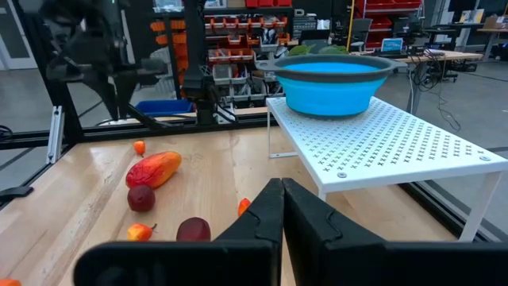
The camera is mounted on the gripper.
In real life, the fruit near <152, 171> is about 4in long.
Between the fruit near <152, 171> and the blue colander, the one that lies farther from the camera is the fruit.
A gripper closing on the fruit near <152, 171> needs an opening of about 2in.
